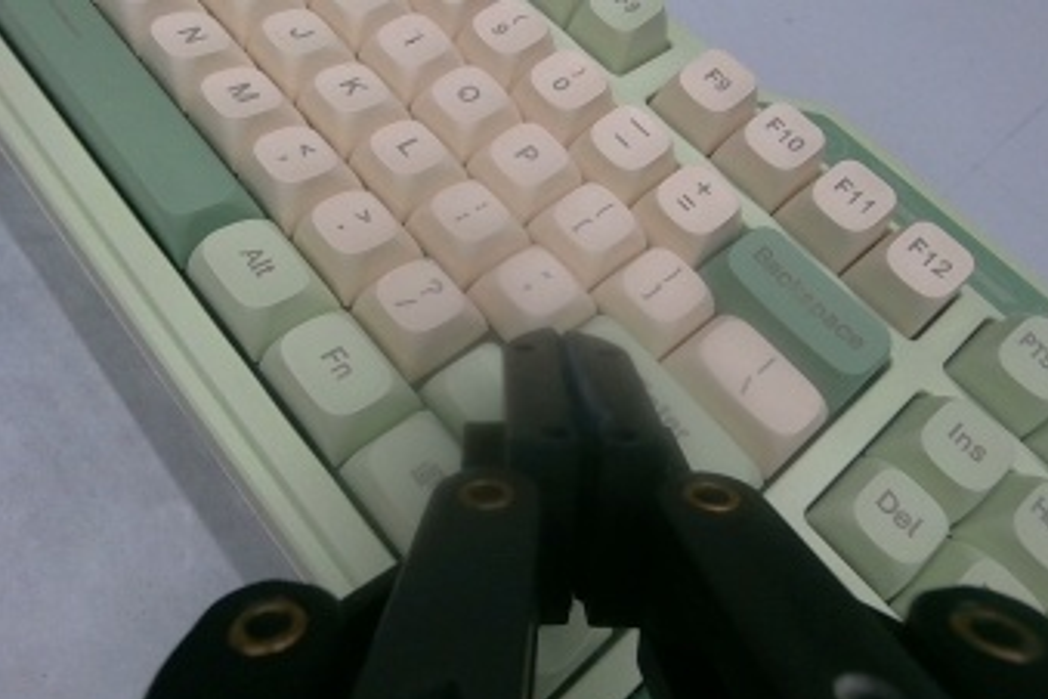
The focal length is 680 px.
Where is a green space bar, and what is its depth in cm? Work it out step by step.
Position in the image: (187, 196)
Edges: (83, 138), (156, 80)
Size in pixels = √((156 − 83)² + (138 − 80)²) = 93 px
Physical size ≈ 1.7 cm
Distance from the camera = focal length × physical size ÷ size in pixels = 680 × 1.7 ÷ 93 = 12.4 cm
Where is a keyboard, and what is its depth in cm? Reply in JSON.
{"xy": [360, 184], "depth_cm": 12.8}
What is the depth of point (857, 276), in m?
0.134
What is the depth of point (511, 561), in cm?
6.1
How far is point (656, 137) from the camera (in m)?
0.136
